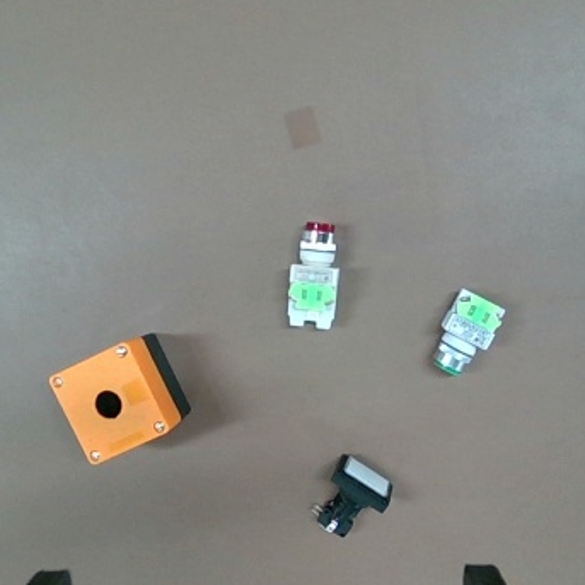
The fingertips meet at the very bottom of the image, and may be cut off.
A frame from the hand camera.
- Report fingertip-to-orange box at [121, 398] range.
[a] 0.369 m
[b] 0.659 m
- a
